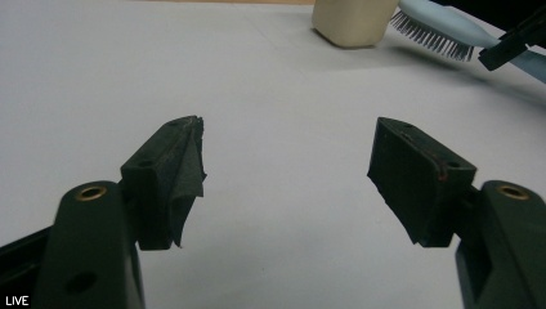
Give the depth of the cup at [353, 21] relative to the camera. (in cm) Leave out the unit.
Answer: 32.3
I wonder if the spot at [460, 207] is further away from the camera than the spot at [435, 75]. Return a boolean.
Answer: False
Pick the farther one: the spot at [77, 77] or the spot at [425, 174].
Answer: spot at [77, 77]
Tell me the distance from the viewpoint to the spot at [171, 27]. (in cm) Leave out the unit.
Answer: 31.3
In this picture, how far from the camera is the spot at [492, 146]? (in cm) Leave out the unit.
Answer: 24.6
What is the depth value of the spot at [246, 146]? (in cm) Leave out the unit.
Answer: 18.9
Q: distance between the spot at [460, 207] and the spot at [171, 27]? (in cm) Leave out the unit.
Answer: 32.9
